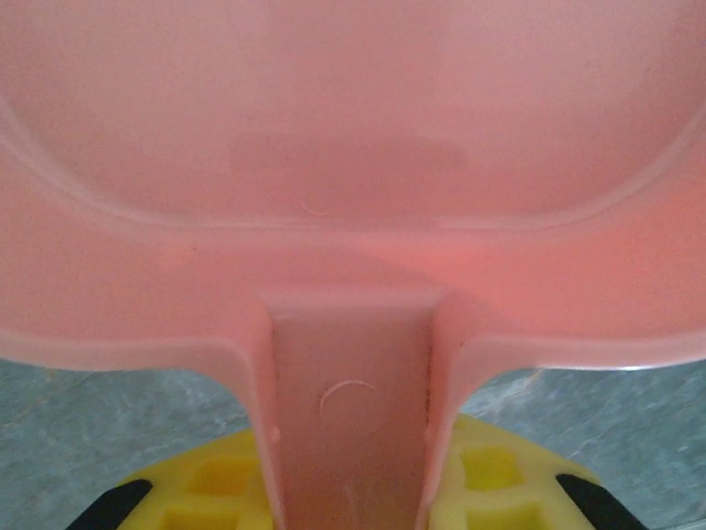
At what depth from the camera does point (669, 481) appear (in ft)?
1.298

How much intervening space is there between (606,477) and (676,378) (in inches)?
4.30

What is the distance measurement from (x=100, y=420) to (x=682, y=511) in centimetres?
51.2

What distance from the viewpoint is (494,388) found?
0.359 meters

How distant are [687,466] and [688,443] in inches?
0.88

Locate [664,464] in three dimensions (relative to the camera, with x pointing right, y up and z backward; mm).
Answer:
(290, -181, -393)

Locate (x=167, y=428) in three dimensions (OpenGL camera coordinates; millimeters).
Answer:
(-135, -121, -322)

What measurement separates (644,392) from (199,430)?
1.248ft

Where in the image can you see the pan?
[353, 133]

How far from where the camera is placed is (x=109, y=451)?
31.7 cm

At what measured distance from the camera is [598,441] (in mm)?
380

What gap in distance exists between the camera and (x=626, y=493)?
0.390 m

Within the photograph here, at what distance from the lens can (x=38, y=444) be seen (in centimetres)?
30.9

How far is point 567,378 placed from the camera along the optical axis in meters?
0.368

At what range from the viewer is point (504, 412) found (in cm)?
36.3
